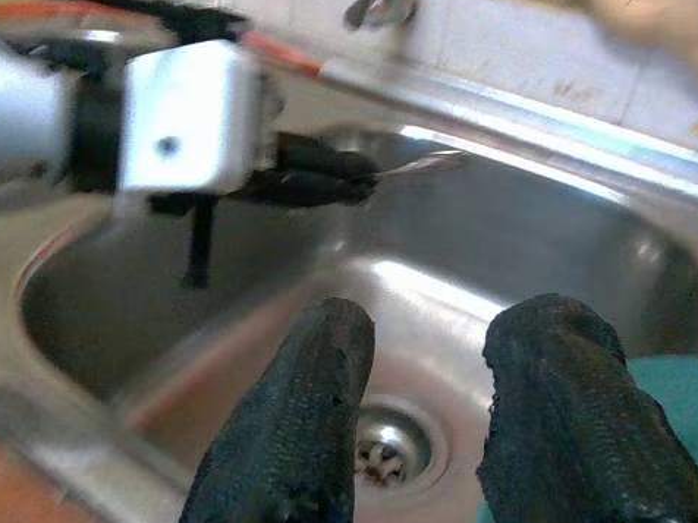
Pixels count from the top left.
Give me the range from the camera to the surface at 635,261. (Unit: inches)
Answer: ~17 inches
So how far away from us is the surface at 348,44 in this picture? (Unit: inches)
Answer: ~25 inches
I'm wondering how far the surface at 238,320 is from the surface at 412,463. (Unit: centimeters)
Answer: ~19 centimeters
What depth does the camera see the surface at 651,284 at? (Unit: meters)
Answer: ~0.42 meters
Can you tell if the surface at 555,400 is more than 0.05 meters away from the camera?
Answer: Yes
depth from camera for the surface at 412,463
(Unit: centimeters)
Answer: ~45 centimeters
